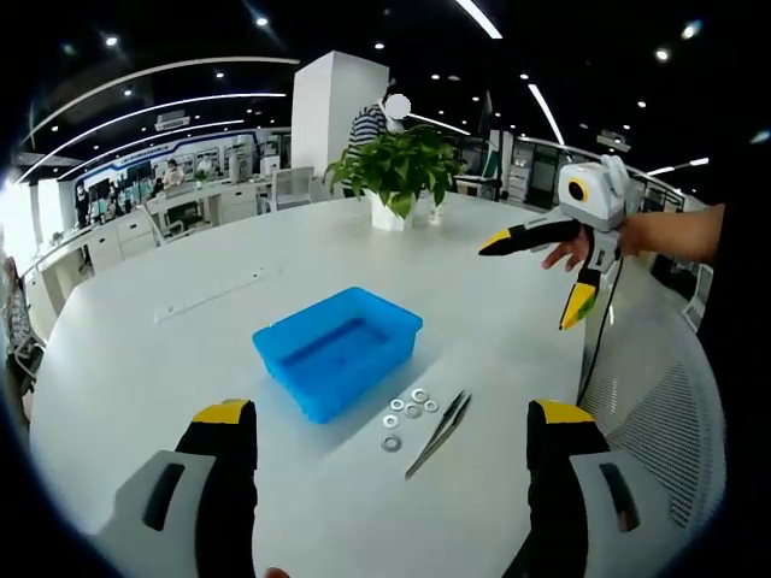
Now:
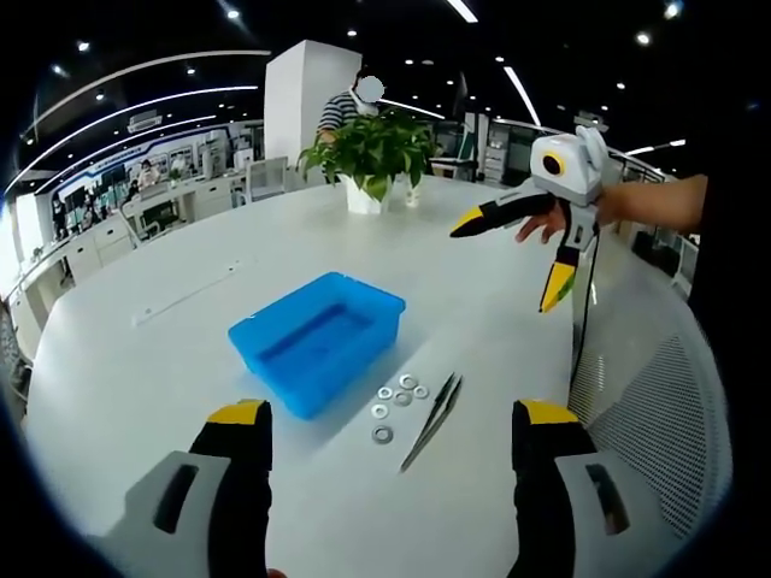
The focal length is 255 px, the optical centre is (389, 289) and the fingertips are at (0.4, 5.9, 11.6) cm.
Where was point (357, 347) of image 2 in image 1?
[374, 360]
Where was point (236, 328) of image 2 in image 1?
[260, 333]
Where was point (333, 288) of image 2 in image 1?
[354, 302]
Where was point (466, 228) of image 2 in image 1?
[494, 247]
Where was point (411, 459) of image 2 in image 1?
[415, 468]
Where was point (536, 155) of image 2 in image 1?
[562, 182]
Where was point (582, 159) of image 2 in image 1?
[605, 186]
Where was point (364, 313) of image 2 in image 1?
[382, 328]
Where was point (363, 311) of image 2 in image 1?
[381, 326]
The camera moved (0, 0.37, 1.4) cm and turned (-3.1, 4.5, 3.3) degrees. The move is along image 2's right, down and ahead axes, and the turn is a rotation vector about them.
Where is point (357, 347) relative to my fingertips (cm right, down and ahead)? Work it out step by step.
In image 1: (374, 360)
Lens distortion: small
With the camera's turn undone = (374, 360) rotated by (3.1, -4.5, -3.3) degrees = (358, 347)
Parallax in x = 358 - 357 = 1 px, too small to triangulate
Depth ≈ 23.4 cm
Right of the camera ≈ -3.1 cm
Down from the camera ≈ 5.4 cm
Offset = (right, down, depth) - fingertips = (-3.1, 5.4, 23.4) - (0.4, 5.9, 11.6) = (-3.5, -0.5, 11.8) cm
If I closed now, would that point be between the fingertips? no
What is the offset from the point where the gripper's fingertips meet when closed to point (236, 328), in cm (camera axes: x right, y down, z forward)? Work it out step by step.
In image 1: (260, 333)
Lens distortion: too large to triangulate
Depth ≈ 23.2 cm
Right of the camera ≈ -16.2 cm
Down from the camera ≈ 4.1 cm
Offset = (right, down, depth) - fingertips = (-16.2, 4.1, 23.2) - (0.4, 5.9, 11.6) = (-16.6, -1.8, 11.6) cm
If I closed now, would that point be between the fingertips? no
